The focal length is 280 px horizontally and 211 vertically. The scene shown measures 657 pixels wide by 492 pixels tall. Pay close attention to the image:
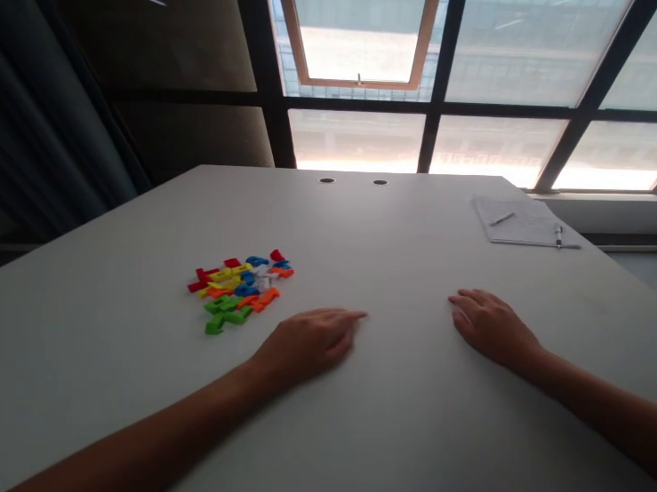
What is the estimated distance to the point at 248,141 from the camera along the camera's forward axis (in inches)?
60.45

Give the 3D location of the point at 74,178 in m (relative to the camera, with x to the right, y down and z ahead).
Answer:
(-1.233, -0.454, 1.613)

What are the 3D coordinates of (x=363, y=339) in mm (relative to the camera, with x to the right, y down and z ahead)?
(54, 180, 415)

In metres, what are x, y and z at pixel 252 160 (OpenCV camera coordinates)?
(-0.412, -0.643, 1.621)

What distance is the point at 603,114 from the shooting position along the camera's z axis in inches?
47.26

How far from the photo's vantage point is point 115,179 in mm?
1719

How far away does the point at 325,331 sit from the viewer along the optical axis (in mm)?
373

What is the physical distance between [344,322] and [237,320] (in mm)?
172

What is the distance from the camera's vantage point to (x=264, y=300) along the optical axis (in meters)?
0.50

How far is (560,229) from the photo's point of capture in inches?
24.77

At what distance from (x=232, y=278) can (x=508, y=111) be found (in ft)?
5.56

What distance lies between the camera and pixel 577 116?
1.24 meters

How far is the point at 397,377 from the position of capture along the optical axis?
0.35 metres

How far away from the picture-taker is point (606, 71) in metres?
1.04
